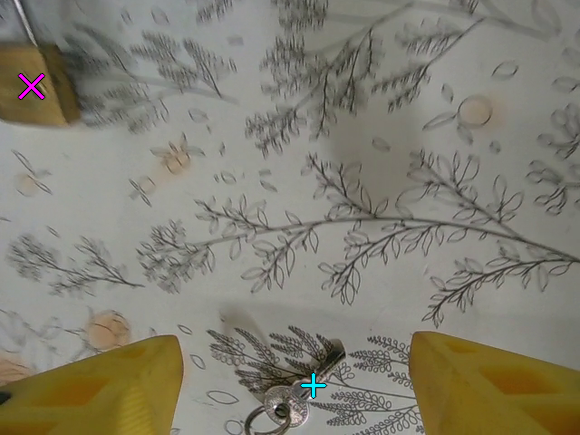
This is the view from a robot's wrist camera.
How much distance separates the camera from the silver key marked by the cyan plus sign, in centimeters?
12 centimeters

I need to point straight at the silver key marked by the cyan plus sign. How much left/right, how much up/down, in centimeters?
1 centimeter to the right; 3 centimeters down

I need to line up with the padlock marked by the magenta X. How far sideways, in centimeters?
9 centimeters to the left

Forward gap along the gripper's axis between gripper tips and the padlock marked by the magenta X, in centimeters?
5 centimeters

